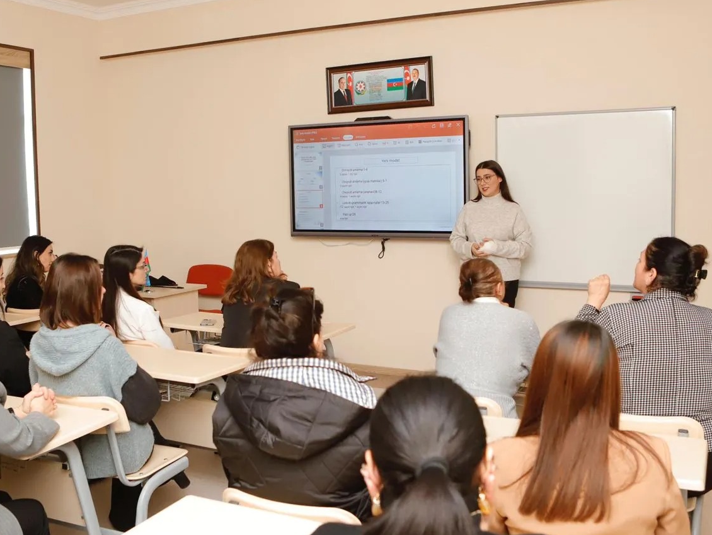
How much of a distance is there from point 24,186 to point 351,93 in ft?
9.35

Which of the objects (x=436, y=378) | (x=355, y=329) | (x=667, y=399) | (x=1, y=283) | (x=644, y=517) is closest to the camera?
(x=436, y=378)

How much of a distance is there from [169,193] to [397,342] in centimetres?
243

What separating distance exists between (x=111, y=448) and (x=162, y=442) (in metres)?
1.00

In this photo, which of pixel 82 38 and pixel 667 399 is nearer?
pixel 667 399

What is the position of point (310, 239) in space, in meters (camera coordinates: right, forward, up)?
(-0.36, 5.99, 0.23)

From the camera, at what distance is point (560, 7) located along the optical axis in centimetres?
495

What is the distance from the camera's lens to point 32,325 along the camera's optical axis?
14.7 feet

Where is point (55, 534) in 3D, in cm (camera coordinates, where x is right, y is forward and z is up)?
(-125, 316, -111)

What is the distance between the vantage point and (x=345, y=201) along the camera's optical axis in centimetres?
576

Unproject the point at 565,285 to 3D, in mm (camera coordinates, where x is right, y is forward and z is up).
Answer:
(1388, 5134, -114)

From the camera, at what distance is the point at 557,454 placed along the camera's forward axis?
1572 millimetres

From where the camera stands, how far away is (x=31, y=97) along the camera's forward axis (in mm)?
6132

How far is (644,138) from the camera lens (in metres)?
4.80

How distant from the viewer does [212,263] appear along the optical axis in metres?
6.44

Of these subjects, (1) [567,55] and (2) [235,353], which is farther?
(1) [567,55]

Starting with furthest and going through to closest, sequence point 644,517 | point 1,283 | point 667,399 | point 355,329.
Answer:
point 355,329 → point 1,283 → point 667,399 → point 644,517

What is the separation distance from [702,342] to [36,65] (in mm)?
5530

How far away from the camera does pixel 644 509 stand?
61.6 inches

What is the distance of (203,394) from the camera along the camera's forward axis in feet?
11.0

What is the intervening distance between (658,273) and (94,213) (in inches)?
210

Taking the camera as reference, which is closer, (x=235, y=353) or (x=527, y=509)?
(x=527, y=509)

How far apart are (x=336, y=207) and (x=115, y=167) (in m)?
2.33
